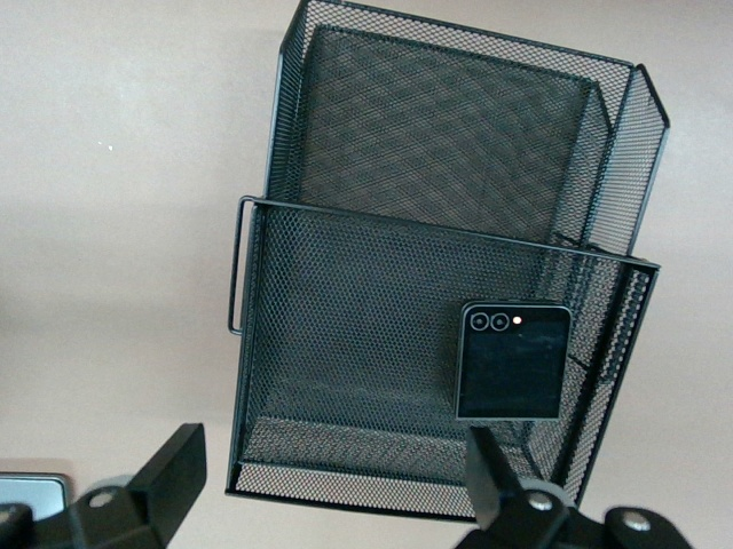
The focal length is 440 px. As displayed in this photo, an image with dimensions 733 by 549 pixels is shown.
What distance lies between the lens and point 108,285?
1.348 feet

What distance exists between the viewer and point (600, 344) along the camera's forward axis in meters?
0.307

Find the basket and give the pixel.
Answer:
(345, 344)

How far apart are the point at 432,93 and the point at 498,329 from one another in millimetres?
215

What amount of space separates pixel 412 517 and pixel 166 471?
225mm

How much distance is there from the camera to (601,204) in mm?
335

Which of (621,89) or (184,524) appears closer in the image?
(621,89)

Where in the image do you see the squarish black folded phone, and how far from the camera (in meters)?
(514, 361), 0.293 meters

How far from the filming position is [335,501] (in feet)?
0.974

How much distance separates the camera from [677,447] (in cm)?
47.8

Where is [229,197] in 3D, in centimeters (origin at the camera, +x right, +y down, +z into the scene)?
(-12.5, -7.1, 39.5)

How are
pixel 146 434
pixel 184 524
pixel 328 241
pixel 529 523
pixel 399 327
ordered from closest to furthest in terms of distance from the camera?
pixel 529 523, pixel 328 241, pixel 399 327, pixel 146 434, pixel 184 524

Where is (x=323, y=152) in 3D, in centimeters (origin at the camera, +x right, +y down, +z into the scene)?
(-4.0, -10.9, 38.8)

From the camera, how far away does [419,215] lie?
1.330 ft

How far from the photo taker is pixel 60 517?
10.5cm

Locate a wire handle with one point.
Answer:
(235, 267)

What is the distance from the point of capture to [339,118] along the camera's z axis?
15.03 inches

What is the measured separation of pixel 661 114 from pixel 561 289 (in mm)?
130

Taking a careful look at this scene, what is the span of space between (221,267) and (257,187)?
82 mm

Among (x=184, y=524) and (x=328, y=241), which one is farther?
(x=184, y=524)
